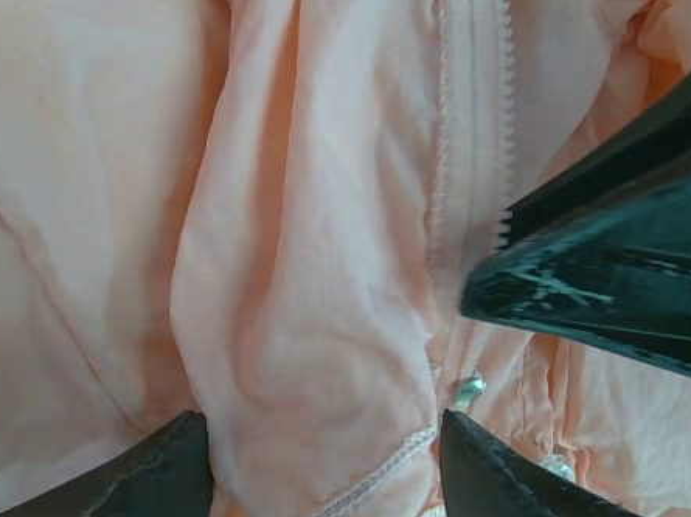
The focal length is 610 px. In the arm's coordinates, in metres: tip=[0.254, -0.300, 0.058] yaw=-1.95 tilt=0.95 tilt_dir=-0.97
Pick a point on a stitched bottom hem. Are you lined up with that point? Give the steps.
Stitched bottom hem: at (328, 511)
Going straight down, the gripper lands at: (325, 424)
Gap right in the picture: about 0.000 m
Gap up in the picture: about -0.022 m
Picture right, in the arm's axes = (cos(yaw), sin(yaw)) = (cos(-1.95), sin(-1.95)) = (-0.370, -0.929)
Picture up, in the arm's axes = (-sin(yaw), cos(yaw)) = (0.929, -0.370)
Move = gap right * picture right + gap up * picture up = 0.000 * (-0.370, -0.929) + (-0.022) * (0.929, -0.370) = (-0.020, 0.008) m
Target = tip + move = (0.254, -0.300) + (-0.020, 0.008) = (0.234, -0.292) m
Length of the move = sqrt((-0.020)^2 + 0.008^2) = 0.022 m
Lined up (within 0.02 m)? 0.022 >= 0.02, so no
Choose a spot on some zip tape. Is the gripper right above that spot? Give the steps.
Zip tape: at (472, 128)
Going straight down, the gripper lands at: (325, 424)
Gap right in the picture: about 0.036 m
Gap up in the picture: about 0.072 m
Picture right, in the arm's axes = (cos(yaw), sin(yaw)) = (cos(-1.95), sin(-1.95)) = (-0.370, -0.929)
Picture up, in the arm's axes = (-sin(yaw), cos(yaw)) = (0.929, -0.370)
Move = gap right * picture right + gap up * picture up = 0.036 * (-0.370, -0.929) + 0.072 * (0.929, -0.370) = (0.054, -0.060) m
Target = tip + move = (0.254, -0.300) + (0.054, -0.060) = (0.308, -0.360) m
Length of the move = sqrt(0.054^2 + (-0.060)^2) = 0.081 m
Lined up (within 0.02 m)? 0.081 >= 0.02, so no
